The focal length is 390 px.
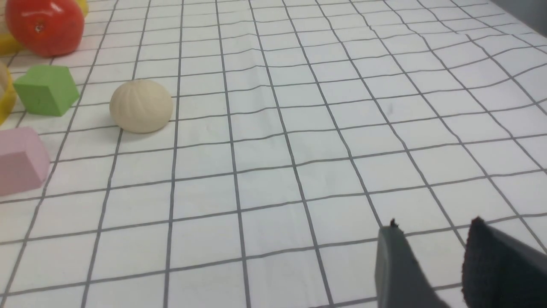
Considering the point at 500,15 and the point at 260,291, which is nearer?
the point at 260,291

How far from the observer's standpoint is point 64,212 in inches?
11.11

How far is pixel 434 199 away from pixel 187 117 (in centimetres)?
22.7

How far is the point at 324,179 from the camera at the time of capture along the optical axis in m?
0.301

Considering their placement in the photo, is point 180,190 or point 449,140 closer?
point 180,190

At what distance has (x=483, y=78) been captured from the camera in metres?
0.399

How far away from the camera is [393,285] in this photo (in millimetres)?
86

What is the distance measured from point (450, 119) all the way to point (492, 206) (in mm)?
102

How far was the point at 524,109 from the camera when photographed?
0.358 metres

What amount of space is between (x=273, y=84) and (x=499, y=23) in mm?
313

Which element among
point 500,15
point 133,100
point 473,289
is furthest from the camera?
point 500,15

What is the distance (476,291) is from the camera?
0.339 feet

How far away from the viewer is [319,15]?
522 millimetres

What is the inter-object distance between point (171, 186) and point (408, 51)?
0.308 m

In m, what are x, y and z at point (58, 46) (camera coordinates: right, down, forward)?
(-0.250, -0.128, 0.436)

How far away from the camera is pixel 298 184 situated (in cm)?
29.7

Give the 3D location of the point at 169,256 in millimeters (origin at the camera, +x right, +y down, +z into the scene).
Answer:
(-73, 62, 253)

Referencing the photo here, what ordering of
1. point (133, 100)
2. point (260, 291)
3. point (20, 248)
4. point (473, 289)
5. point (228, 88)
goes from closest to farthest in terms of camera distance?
1. point (473, 289)
2. point (260, 291)
3. point (20, 248)
4. point (133, 100)
5. point (228, 88)

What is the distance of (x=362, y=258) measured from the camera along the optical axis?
249 millimetres

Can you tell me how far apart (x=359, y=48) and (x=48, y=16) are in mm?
341

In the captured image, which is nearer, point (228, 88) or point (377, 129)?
point (377, 129)

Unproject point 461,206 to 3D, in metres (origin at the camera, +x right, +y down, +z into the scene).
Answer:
(0.128, 0.032, 0.278)

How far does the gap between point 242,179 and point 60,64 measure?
28.6 centimetres
